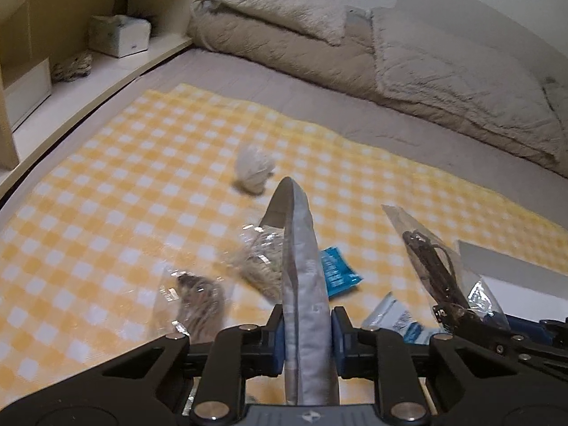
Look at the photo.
**A person stands in front of the camera, facing it. Which of their hands, left or right, is nearer to the white box at (x=118, y=35)?**
right

**If this photo were mirrored left to right, would the white box at (x=118, y=35) end up on the left half?**
no

